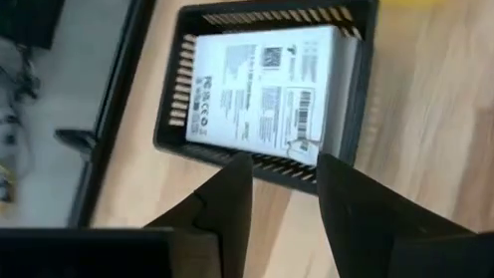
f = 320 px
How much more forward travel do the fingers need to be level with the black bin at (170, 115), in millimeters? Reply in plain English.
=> The remaining forward travel before the fingers are even with the black bin at (170, 115) is 142 mm.
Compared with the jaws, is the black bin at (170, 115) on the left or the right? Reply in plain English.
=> The black bin at (170, 115) is positioned to the gripper's left.
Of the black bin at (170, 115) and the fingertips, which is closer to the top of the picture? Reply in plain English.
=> The black bin at (170, 115) is nearer the top of the picture than the fingertips.
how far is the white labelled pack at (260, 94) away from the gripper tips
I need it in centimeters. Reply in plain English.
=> From the fingertips, the distance to the white labelled pack at (260, 94) comes to 11 cm.
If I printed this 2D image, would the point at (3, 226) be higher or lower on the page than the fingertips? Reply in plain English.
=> In the 2D image, the point at (3, 226) appears lower than the fingertips.
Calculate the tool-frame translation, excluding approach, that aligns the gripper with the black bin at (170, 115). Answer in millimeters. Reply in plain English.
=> The sideways and vertical offset from the gripper's axis to the black bin at (170, 115) is 79 mm left and 33 mm down.
